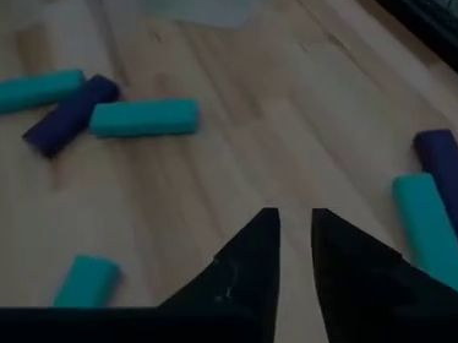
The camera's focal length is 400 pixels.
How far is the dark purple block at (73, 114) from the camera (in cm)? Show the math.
True span ~ 7.4 cm
Edge pixels: (36, 147), (112, 81)
Span in pixels = sqrt((112 - 36)**2 + (147 - 81)**2) = 101 px
Depth = focal length * true span / span in pixels = 400 * 7.4 / 101 = 29.3 cm
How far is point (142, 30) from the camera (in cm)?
36.6
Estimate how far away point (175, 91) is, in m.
0.318
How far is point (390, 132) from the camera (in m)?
0.283
